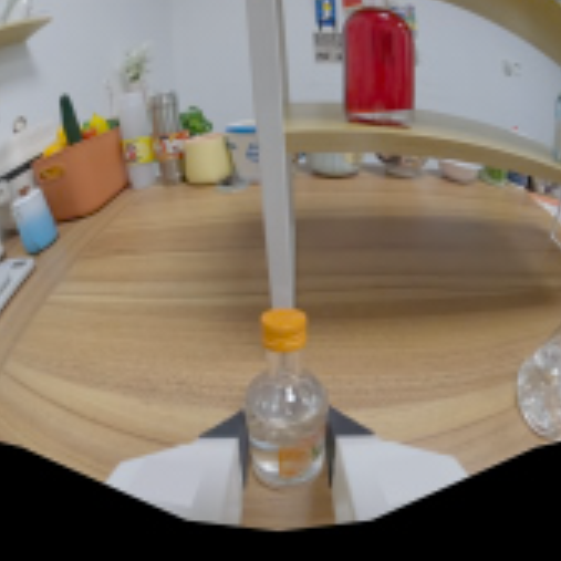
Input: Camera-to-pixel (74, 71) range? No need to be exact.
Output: approx. 62 centimeters
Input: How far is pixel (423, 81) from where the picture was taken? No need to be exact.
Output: approx. 142 centimeters
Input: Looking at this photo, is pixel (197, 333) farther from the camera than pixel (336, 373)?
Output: yes
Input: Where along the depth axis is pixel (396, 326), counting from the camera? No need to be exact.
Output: approx. 23 centimeters
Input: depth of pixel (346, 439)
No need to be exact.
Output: approx. 9 centimeters
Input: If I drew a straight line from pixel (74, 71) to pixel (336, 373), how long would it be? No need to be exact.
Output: approx. 124 centimeters
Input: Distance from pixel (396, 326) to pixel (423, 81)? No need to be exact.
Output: approx. 202 centimeters
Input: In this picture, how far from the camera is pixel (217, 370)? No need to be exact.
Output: approx. 21 centimeters
